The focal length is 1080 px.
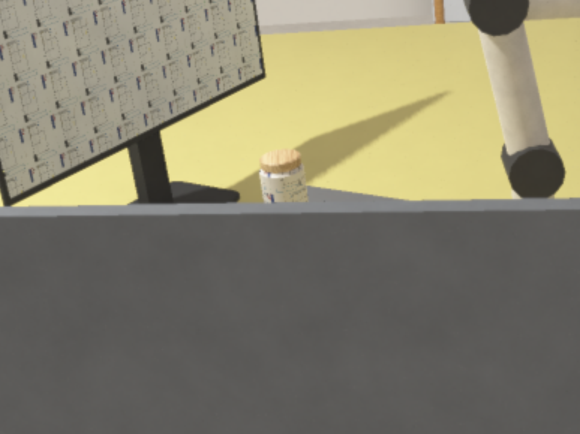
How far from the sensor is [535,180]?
4.515 feet

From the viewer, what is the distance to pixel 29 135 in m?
1.53

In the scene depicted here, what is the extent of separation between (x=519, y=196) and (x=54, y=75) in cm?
67.8

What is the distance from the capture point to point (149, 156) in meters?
1.75

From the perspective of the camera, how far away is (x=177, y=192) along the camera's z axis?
73.00 inches

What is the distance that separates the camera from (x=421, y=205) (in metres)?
0.78

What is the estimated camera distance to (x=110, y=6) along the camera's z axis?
63.86 inches

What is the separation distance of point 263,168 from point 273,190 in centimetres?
3.5

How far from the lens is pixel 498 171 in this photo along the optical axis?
178.4 centimetres

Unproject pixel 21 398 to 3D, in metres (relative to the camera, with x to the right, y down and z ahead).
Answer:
(-0.238, 0.162, 0.949)

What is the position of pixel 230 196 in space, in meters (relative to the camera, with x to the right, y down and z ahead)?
(-0.100, -0.034, 1.805)

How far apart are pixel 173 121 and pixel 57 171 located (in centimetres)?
25.3

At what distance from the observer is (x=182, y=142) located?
6.950ft

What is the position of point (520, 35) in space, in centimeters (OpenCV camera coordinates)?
(28.1, -22.2, 132.1)

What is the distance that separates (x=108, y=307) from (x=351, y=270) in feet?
0.69

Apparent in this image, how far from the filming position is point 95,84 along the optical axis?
1.62 m
